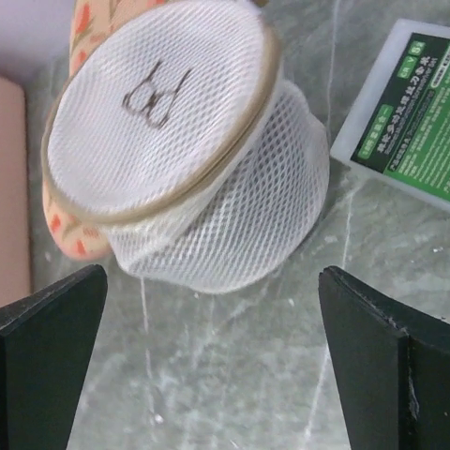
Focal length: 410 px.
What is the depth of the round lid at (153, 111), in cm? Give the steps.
Physical span ≈ 15.1 cm
Edges: (53, 194), (262, 22)
Span in pixels = √((262 − 53)² + (194 − 22)²) = 271 px
Depth = focal length × physical span ÷ span in pixels = 410 × 15.1 ÷ 271 = 22.8 cm
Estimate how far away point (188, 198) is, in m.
0.201
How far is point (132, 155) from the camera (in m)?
0.236
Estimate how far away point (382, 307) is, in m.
0.097
